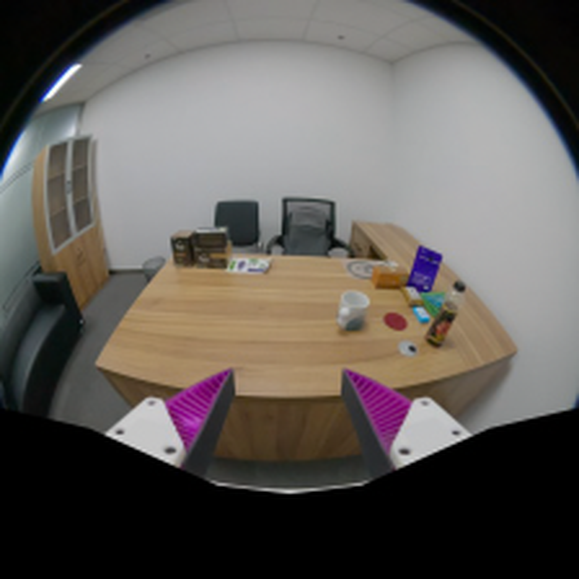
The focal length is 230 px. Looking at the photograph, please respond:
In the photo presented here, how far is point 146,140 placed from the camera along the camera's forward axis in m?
1.462

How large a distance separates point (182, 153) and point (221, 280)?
1570 mm

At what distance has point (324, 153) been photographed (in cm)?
174.2

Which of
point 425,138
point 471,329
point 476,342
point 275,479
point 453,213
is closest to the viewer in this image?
point 476,342

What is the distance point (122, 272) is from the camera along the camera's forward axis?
2300mm

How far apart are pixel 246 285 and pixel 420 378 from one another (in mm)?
689

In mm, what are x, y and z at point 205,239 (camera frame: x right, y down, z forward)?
(-359, -207, 888)

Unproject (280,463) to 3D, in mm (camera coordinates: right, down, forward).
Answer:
(-55, 917, 907)

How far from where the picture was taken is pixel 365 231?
157.7 cm

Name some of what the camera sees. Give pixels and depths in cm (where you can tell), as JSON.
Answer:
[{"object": "pale cup", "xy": [355, 308], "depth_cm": 63.8}, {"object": "large wooden table", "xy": [246, 324], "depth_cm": 68.5}, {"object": "dark chair", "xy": [37, 350]}, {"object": "cabinet", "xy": [73, 221]}]

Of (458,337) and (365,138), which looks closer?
(458,337)

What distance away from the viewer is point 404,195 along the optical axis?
1.690 metres

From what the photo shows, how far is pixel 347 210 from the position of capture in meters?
2.040

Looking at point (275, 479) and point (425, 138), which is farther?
point (425, 138)

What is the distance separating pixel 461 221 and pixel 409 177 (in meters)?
0.738

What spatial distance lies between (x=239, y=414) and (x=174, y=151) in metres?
2.136

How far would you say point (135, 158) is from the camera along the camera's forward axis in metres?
1.543

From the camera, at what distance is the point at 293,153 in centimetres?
173.3
